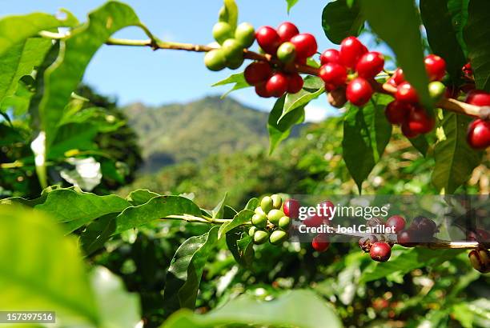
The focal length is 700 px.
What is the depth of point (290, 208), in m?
0.403
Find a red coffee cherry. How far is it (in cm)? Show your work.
Location: (351, 52)
Edge pixels: (347, 67), (355, 37)
Apparent size = √((355 − 347)² + (67 − 37)²) = 31 px
Actual size ≈ 1.5 cm
Depth = focal length × actual size / apparent size = 700 × 1.5 / 31 = 33.9 cm
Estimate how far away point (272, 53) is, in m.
0.333
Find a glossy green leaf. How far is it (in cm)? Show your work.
Location: (365, 138)
Edge pixels: (359, 192), (375, 96)
Apparent size = √((375 − 359)² + (192 − 96)²) = 97 px
Actual size ≈ 6.3 cm
Depth = focal length × actual size / apparent size = 700 × 6.3 / 97 = 45.5 cm
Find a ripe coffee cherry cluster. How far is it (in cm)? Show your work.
Location: (286, 54)
Edge pixels: (262, 96), (296, 27)
Apparent size = √((296 − 262)² + (96 − 27)²) = 77 px
Actual size ≈ 3.6 cm
Depth = focal length × actual size / apparent size = 700 × 3.6 / 77 = 32.7 cm
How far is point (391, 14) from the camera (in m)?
0.258
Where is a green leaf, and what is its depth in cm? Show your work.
Location: (406, 262)
Edge pixels: (362, 274), (460, 250)
Apparent size = √((460 − 362)² + (274 − 250)²) = 101 px
Actual size ≈ 7.7 cm
Depth = focal length × actual size / apparent size = 700 × 7.7 / 101 = 53.4 cm
